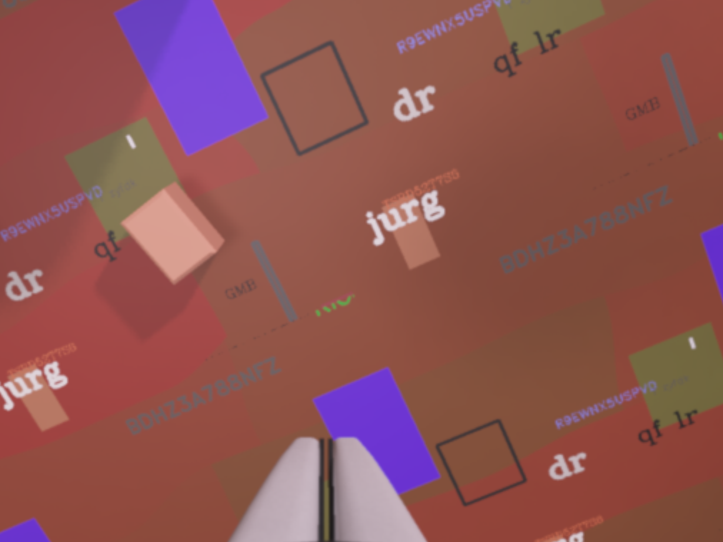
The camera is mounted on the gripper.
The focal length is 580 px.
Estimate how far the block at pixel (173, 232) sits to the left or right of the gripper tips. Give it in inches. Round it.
2 inches left
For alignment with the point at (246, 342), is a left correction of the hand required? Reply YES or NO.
YES
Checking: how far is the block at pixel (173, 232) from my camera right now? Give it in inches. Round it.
about 8 inches
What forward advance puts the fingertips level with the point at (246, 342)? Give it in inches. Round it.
about 4 inches
